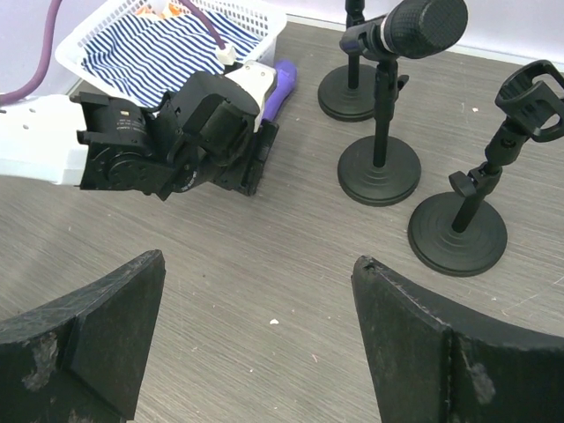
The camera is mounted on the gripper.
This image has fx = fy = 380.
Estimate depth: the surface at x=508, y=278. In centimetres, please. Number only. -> 45.1
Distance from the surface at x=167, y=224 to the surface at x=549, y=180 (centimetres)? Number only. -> 51.9
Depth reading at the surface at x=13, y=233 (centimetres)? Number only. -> 60.1
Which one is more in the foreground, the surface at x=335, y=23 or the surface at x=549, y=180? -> surface at x=549, y=180
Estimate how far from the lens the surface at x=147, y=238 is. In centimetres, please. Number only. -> 55.6
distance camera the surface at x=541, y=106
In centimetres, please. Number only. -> 27.0
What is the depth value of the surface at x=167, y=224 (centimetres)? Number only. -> 56.3
